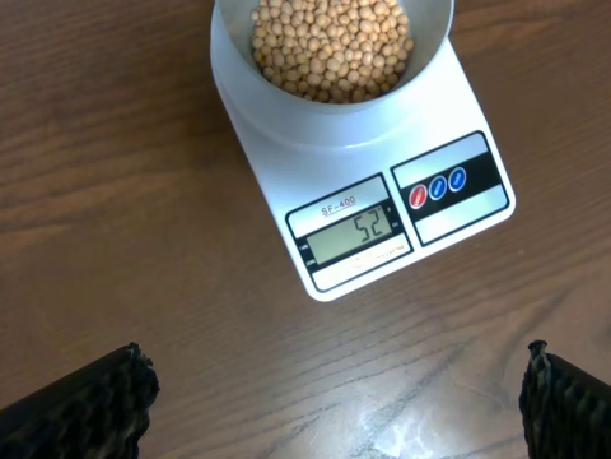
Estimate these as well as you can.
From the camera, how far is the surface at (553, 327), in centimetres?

Roughly 27.3 centimetres.

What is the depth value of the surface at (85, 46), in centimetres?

28.8 centimetres, roughly.

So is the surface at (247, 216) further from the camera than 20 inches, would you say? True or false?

false

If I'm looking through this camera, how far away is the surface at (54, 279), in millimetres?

Maybe 278 millimetres.

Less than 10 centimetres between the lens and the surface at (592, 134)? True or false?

false

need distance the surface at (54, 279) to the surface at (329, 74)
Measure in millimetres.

Around 215 millimetres.

